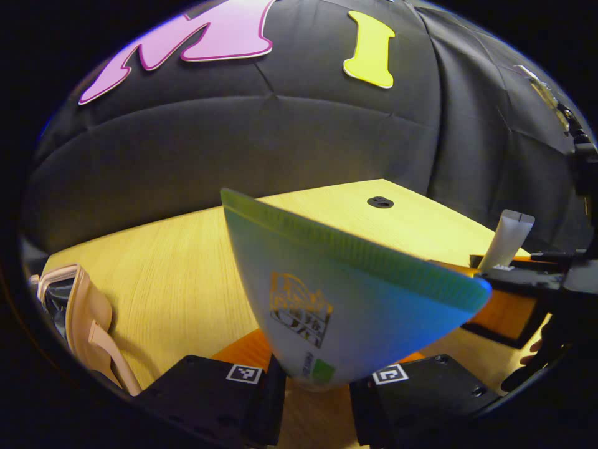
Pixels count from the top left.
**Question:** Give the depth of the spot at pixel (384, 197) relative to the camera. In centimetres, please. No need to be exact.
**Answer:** I'd estimate 40 cm.

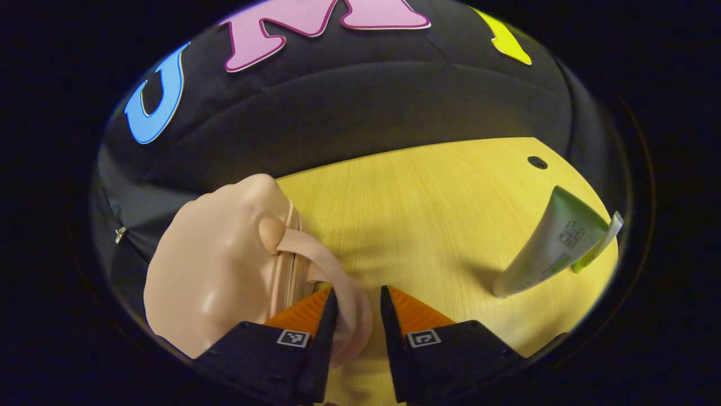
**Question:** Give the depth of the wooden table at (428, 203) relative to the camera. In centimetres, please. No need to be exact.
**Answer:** I'd estimate 27 cm.

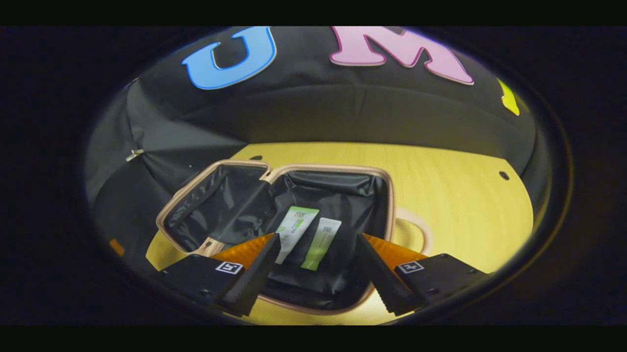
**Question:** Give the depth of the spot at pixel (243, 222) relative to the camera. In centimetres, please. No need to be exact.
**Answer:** I'd estimate 24 cm.

